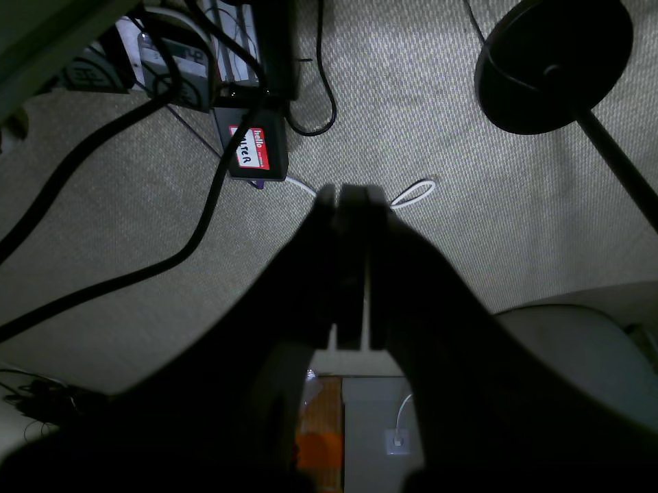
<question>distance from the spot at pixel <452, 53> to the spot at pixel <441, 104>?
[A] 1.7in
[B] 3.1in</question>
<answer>[B]</answer>
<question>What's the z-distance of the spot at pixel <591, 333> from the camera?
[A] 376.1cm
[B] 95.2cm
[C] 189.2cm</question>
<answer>[B]</answer>
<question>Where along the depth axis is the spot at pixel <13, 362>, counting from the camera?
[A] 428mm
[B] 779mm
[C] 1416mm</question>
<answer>[C]</answer>
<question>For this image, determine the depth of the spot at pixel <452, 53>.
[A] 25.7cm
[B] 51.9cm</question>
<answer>[B]</answer>
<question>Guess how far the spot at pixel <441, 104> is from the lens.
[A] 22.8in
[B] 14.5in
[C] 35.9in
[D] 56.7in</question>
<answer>[A]</answer>
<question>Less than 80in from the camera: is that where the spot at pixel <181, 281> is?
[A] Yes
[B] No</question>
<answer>[A]</answer>
